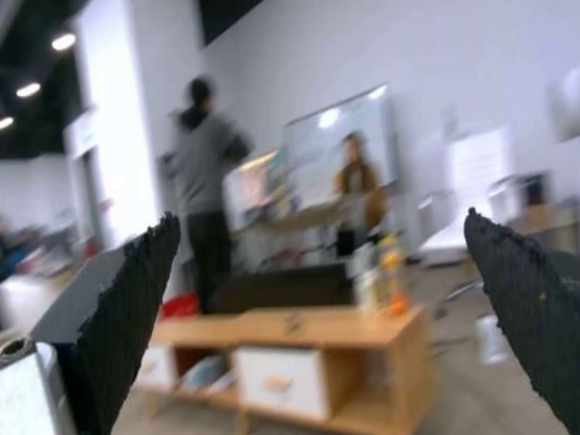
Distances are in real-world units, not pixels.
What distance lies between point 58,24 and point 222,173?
3.631 metres

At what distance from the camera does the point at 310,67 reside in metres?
4.708

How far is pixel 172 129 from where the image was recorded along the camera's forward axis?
13.115 ft

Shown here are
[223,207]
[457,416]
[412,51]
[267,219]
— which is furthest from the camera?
[412,51]

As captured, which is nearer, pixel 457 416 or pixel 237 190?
pixel 457 416

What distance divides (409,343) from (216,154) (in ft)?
5.824

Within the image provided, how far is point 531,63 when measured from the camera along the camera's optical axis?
331.5 cm

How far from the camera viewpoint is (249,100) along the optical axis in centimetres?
538.4

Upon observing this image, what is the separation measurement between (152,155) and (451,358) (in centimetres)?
325.0

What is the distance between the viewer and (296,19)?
15.567 feet

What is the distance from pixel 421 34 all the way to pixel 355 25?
32.17 inches

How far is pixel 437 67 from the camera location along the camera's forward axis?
150.73 inches

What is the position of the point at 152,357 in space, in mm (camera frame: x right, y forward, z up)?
(-751, 1933, -577)

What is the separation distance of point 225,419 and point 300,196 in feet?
4.723

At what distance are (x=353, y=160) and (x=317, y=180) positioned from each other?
0.707 metres

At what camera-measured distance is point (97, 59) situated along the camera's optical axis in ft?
13.809

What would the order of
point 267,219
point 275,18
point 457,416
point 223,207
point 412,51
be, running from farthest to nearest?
point 275,18
point 412,51
point 267,219
point 223,207
point 457,416

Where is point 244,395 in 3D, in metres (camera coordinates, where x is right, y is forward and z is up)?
(-0.196, 1.546, -0.591)

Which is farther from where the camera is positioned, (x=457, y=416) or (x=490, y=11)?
(x=490, y=11)

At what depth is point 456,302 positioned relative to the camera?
2520 millimetres

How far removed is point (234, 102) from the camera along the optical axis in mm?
5554

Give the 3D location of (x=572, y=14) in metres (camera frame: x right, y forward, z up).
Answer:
(2.540, 3.117, 1.366)

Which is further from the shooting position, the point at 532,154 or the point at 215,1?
the point at 215,1
